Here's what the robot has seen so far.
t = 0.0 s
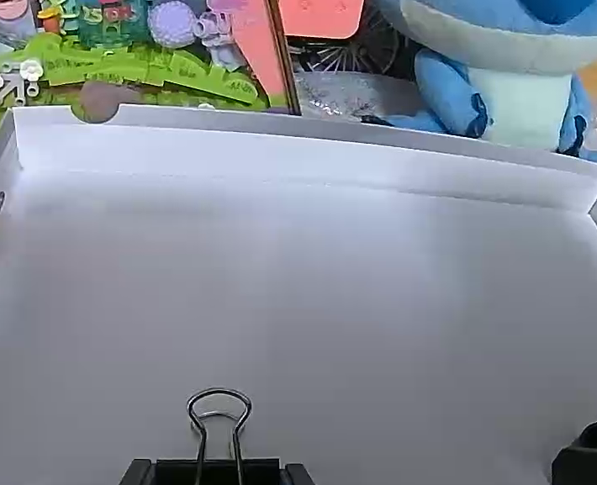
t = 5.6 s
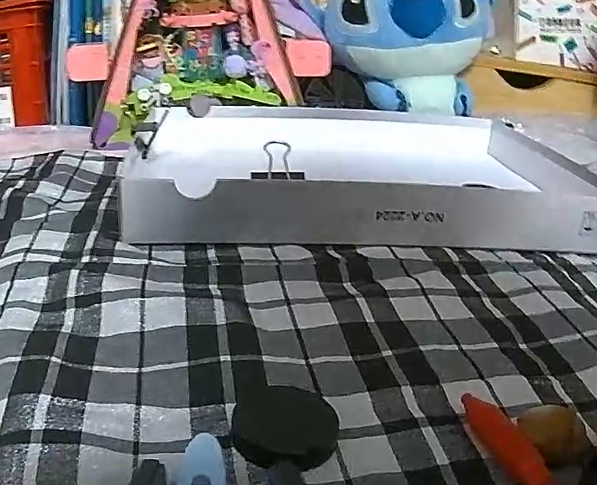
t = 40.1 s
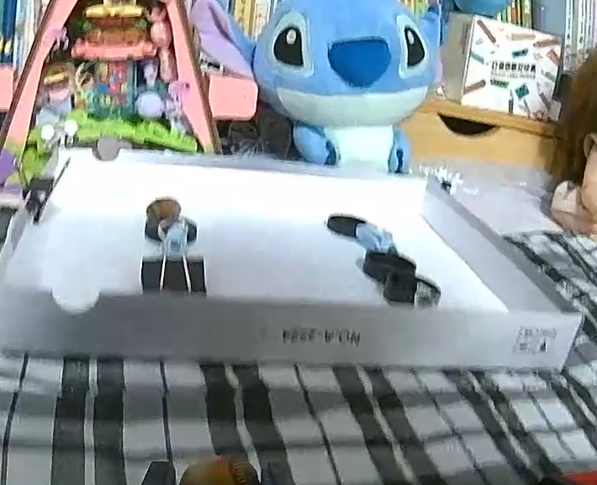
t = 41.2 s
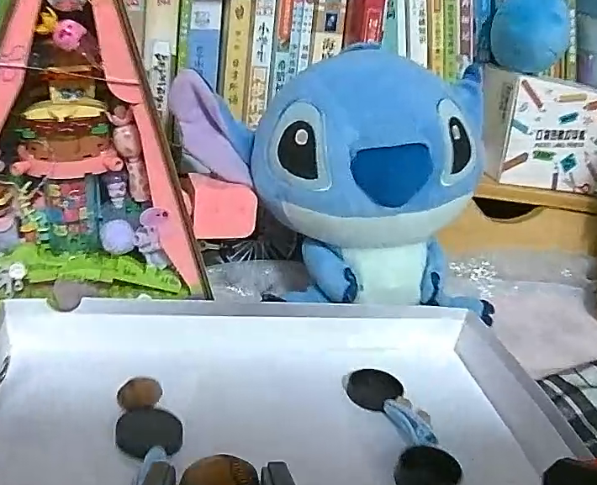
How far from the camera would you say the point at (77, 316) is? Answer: approximately 33.7 cm
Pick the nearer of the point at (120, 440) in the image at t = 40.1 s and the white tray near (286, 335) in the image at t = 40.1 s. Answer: the point at (120, 440) in the image at t = 40.1 s
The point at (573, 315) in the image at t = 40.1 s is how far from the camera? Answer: approximately 31.2 cm
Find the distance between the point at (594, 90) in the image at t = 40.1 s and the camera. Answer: approximately 56.5 cm
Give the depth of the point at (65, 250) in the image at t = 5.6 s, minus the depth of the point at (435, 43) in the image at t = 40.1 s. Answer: -24.7 cm
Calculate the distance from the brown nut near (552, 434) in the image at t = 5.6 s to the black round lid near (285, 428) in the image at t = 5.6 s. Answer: approximately 8.3 cm
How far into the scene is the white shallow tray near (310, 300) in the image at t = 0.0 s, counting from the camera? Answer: approximately 22.3 cm
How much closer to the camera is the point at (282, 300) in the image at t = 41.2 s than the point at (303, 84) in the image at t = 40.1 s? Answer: 7.9 cm
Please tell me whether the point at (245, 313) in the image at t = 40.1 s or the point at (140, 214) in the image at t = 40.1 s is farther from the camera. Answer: the point at (140, 214) in the image at t = 40.1 s
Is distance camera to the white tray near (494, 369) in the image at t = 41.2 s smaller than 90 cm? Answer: yes
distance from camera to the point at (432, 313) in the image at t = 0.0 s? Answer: approximately 23.0 cm
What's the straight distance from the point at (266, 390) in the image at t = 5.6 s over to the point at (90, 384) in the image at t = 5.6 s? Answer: approximately 5.8 cm
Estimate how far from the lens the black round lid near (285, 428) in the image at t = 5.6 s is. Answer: approximately 18.1 cm
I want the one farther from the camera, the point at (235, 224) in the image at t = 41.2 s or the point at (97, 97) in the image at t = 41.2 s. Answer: the point at (235, 224) in the image at t = 41.2 s
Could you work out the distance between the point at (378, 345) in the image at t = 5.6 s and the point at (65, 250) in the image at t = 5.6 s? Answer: approximately 15.6 cm
